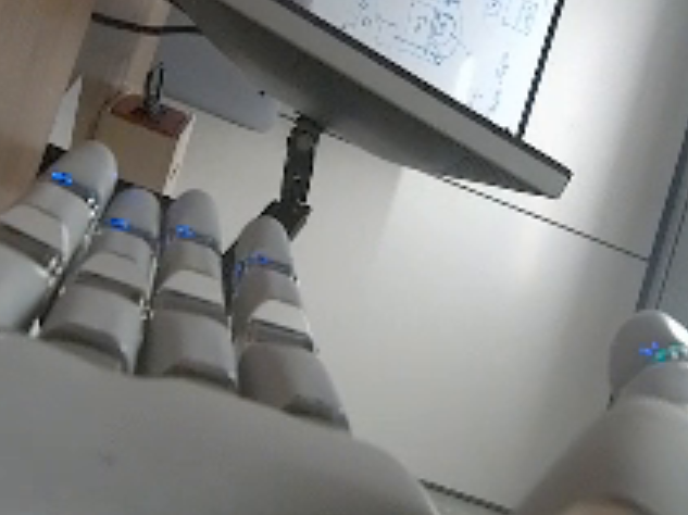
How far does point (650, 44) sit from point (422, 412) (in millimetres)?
1379

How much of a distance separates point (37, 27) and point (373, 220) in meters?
1.98

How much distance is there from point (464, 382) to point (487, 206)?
54.7 centimetres

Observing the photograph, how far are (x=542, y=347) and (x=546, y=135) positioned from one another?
2.160 ft

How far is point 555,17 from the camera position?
212.0 cm

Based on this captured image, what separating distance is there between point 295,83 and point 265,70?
28mm

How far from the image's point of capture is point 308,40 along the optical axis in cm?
53.4

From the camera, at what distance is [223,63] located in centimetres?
154.7

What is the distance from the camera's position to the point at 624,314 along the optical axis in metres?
2.48

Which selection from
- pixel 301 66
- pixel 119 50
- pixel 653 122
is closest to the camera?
pixel 301 66

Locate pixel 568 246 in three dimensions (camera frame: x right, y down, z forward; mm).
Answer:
(758, -43, 2435)

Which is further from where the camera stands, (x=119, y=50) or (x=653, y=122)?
(x=653, y=122)

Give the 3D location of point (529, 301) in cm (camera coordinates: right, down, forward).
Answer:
(62.3, 12.9, 243.6)

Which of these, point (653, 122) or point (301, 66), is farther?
point (653, 122)

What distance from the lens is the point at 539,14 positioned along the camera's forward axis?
2.11 meters

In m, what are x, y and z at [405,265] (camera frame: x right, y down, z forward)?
(0.203, 0.018, 2.376)

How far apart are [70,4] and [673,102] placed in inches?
94.78

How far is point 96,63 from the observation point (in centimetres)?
79.0

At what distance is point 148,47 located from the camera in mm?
1067

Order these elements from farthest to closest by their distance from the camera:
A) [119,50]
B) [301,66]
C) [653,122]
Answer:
[653,122] → [119,50] → [301,66]

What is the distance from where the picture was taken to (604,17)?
237.3 cm

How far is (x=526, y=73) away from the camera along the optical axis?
2125 mm
